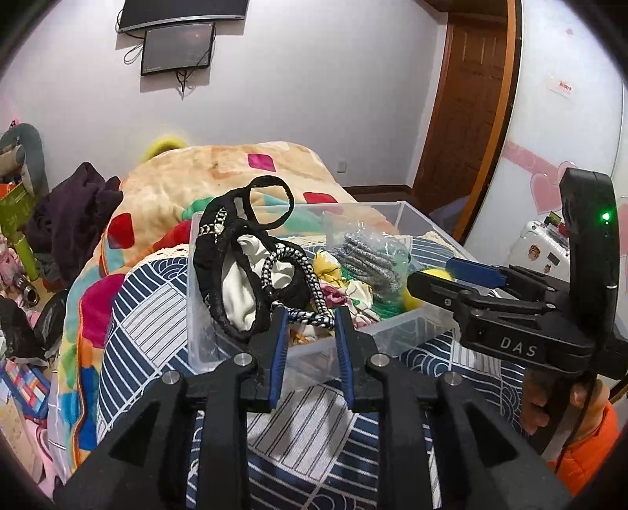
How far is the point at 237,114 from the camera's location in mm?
1224

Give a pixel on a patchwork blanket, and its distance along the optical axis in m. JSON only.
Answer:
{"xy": [220, 172], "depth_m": 0.604}

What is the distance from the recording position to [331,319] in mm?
147

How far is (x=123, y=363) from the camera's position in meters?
0.140

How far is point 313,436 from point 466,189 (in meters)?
2.111

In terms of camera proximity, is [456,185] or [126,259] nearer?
[126,259]

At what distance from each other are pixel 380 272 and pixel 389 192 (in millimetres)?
2201

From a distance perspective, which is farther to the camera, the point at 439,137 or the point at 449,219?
the point at 439,137

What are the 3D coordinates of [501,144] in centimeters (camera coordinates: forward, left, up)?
(88.4, -98.1, 57.5)

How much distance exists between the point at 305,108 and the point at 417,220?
146.1cm

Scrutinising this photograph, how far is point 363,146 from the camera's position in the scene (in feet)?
5.908

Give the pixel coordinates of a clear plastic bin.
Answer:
(404, 334)

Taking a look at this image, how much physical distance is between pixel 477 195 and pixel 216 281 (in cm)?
137.4

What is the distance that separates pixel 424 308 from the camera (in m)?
0.148

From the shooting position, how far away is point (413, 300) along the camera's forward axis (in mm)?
186

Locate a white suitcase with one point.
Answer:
(541, 243)

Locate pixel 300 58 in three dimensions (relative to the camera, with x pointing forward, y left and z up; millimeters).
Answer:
(1144, 92, 1219)

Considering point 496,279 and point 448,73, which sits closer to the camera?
point 496,279

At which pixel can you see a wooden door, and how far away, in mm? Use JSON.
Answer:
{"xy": [463, 117], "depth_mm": 1493}

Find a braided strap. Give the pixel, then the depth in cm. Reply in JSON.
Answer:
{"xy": [309, 316], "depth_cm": 14.6}

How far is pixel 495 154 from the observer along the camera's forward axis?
915 millimetres

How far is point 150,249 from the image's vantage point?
41.4 cm
